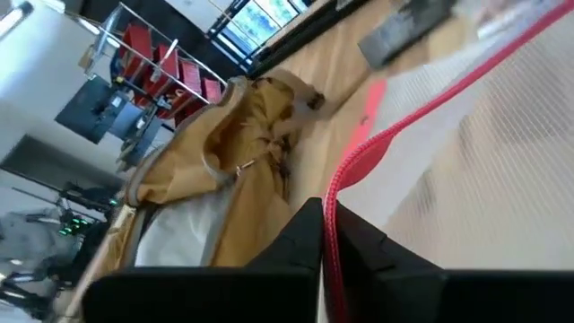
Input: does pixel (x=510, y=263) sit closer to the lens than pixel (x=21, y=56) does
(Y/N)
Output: Y
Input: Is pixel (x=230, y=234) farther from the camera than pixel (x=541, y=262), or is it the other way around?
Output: pixel (x=230, y=234)
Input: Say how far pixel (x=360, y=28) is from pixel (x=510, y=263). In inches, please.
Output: approx. 16.6in
